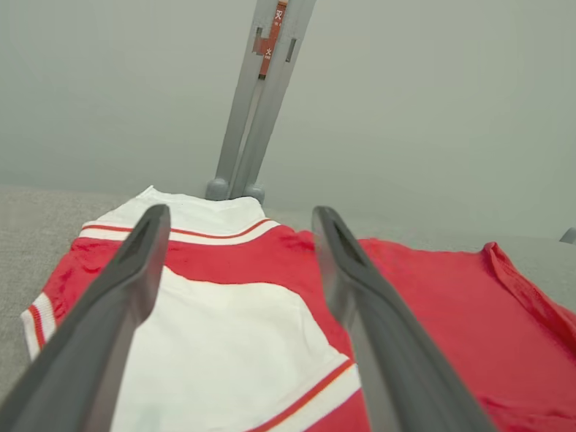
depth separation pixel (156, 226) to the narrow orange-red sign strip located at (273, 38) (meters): 0.44
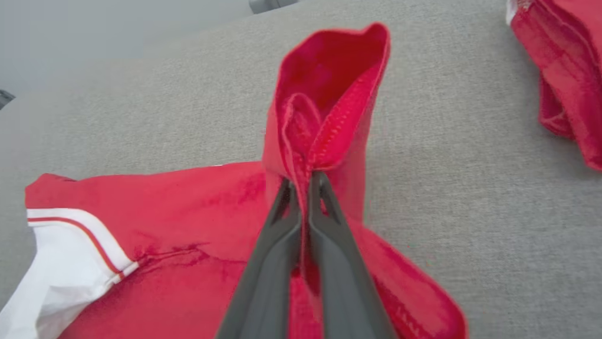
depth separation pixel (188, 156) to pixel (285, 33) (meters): 0.05
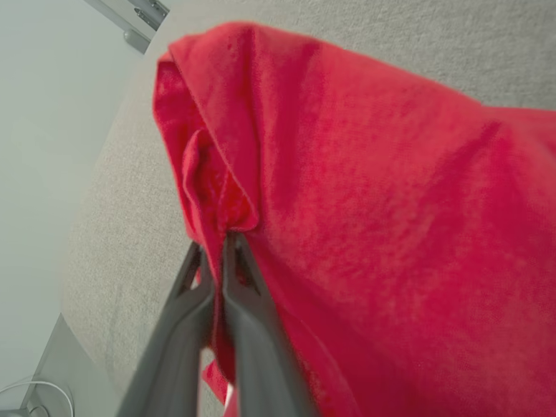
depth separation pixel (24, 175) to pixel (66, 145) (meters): 0.16
